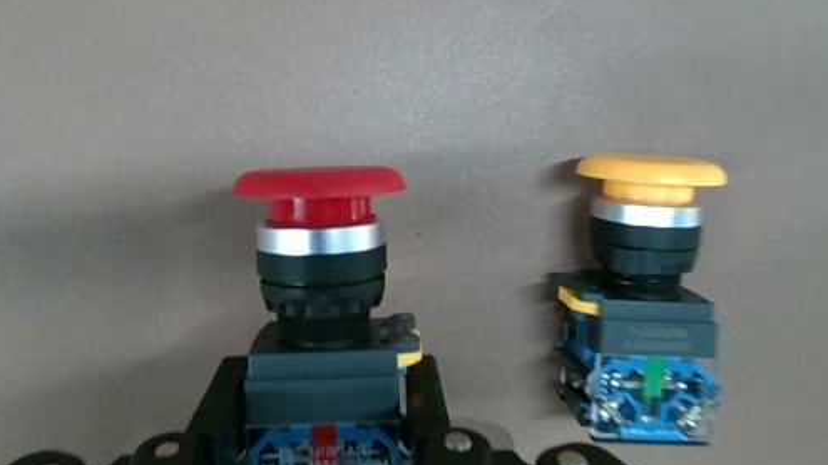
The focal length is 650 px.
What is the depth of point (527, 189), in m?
0.193
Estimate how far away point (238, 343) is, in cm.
19.1
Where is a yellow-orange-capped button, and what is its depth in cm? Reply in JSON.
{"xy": [636, 178], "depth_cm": 16.6}
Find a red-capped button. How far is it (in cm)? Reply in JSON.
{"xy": [323, 194], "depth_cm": 13.5}
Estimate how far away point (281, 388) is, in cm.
13.4
